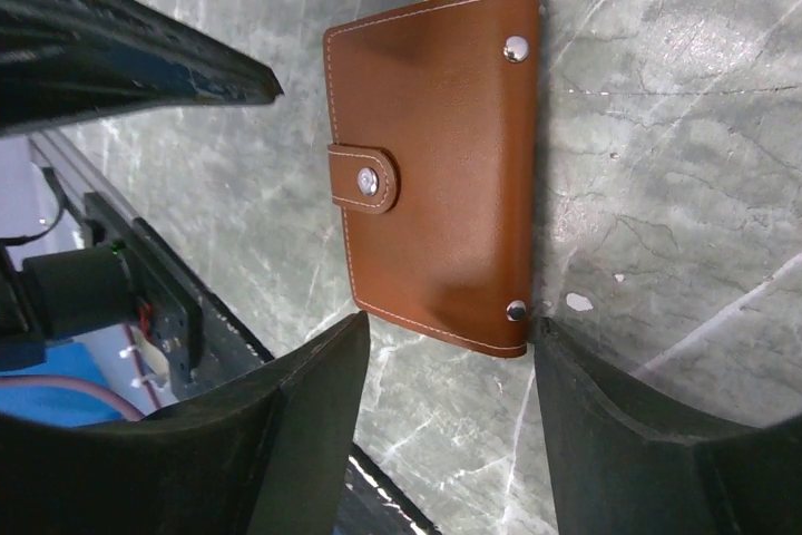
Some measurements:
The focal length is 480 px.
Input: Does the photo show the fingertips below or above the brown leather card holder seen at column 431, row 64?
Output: below
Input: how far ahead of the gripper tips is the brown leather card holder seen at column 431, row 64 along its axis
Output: approx. 5 centimeters
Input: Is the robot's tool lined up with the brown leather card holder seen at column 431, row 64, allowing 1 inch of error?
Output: nope
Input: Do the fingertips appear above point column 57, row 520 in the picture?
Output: yep
